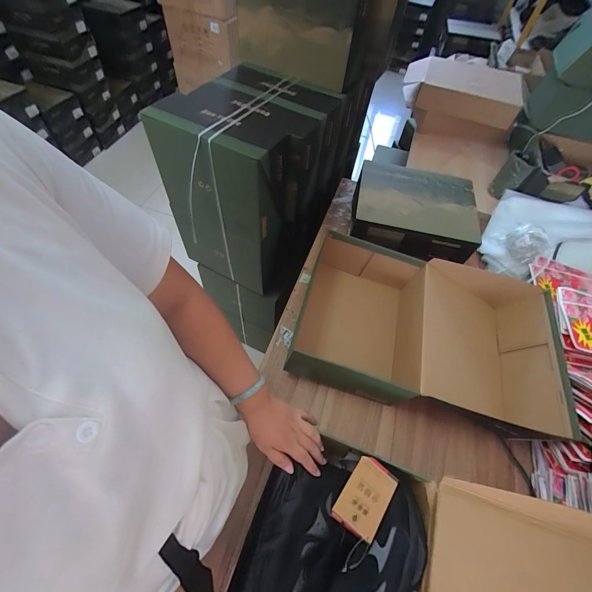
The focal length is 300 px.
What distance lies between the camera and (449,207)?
0.84m

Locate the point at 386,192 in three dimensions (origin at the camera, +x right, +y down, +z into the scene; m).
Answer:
(0.253, -0.288, 0.843)

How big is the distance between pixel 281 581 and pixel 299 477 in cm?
13.0

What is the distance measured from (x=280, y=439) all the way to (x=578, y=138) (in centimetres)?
143.0

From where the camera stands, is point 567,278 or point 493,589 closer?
point 493,589

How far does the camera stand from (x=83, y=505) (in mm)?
178

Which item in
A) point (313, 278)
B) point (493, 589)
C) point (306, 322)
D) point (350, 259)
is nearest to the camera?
point (493, 589)

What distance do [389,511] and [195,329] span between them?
399mm

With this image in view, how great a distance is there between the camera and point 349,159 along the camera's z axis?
1087 mm

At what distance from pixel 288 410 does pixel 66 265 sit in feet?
1.24

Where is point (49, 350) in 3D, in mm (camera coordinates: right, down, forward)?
(-146, 32, 180)

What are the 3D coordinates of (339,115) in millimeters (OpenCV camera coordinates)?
(124, -515, 862)

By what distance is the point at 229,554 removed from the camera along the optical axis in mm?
510

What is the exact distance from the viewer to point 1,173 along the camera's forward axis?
18.1 cm

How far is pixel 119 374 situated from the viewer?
20.9 cm

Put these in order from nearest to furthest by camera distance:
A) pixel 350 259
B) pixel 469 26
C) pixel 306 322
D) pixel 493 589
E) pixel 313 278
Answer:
pixel 493 589, pixel 350 259, pixel 313 278, pixel 306 322, pixel 469 26

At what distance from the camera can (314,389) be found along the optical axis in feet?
2.20

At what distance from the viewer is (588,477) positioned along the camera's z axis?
0.52m

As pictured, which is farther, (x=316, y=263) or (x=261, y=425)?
(x=316, y=263)

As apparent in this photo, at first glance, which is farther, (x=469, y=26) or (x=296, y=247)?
(x=469, y=26)

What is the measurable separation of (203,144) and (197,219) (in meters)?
0.25

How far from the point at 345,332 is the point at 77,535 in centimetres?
82.9

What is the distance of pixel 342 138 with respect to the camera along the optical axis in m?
0.96
